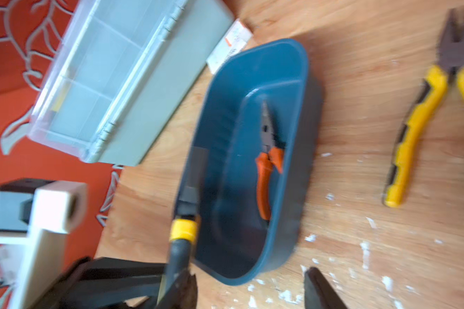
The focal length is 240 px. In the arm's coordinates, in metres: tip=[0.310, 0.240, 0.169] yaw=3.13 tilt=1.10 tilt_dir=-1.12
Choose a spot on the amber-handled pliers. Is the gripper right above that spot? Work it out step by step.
Amber-handled pliers: pixel (460, 68)
Where the gripper would land: (371, 279)
Error right in the image ≈ 0.102 m
Error up in the image ≈ 0.141 m
Image right, in the arm's axes = (cos(yaw), sin(yaw)) = (cos(3.13), sin(3.13)) = (-1.000, 0.012)
Image up, in the arm's axes = (-sin(yaw), cos(yaw)) = (-0.012, -1.000)
Move = error right × image right + error up × image up = 0.102 × (-1.000, 0.012) + 0.141 × (-0.012, -1.000) = (-0.104, -0.140) m
Goal = tip + move = (0.310, 0.240) + (-0.104, -0.140) = (0.206, 0.100) m
Length of the move = √((-0.104)² + (-0.140)²) = 0.174 m
Lined up (within 0.02 m)? 0.174 ≥ 0.02, so no
